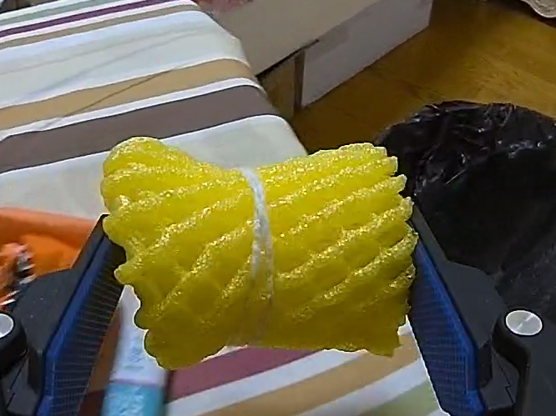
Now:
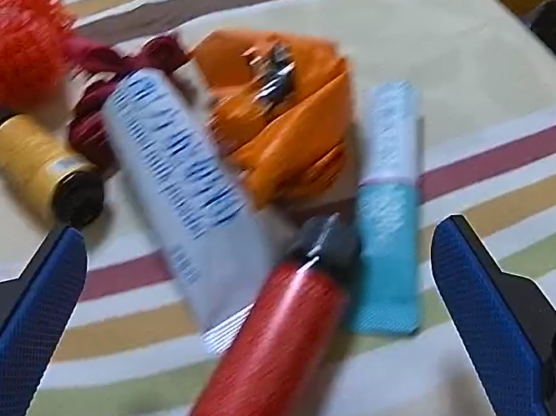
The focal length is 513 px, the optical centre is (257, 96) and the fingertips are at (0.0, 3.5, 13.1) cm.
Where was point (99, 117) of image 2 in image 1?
out of view
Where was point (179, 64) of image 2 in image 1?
out of view
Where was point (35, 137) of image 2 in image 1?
out of view
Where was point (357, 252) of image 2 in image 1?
out of view
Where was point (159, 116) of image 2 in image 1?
out of view
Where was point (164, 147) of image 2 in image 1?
out of view
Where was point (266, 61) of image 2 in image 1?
[10, 270]
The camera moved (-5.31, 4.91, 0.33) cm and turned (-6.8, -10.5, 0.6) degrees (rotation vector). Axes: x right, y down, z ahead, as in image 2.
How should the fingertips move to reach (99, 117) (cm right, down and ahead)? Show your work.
In image 1: out of view, so can't triangulate
Estimated depth: about 18.2 cm
Right of the camera: about -5.8 cm
Down from the camera: about 0.8 cm
Offset = (right, down, depth) - fingertips = (-5.8, 0.8, 18.2) - (0.0, 3.5, 13.1) = (-5.8, -2.7, 5.1) cm
Between the fingers? no
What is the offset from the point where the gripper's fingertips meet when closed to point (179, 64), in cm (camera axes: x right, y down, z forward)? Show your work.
In image 1: out of view, so can't triangulate
Estimated depth: about 20.1 cm
Right of the camera = (x - centre x) * depth / focal length = (179 - 257) * 20.1 / 513 = -3.1 cm
Down from the camera = (y - centre y) * depth / focal length = (64 - 96) * 20.1 / 513 = -1.3 cm
Offset = (right, down, depth) - fingertips = (-3.1, -1.3, 20.1) - (0.0, 3.5, 13.1) = (-3.1, -4.8, 7.0) cm
Between the fingers? no
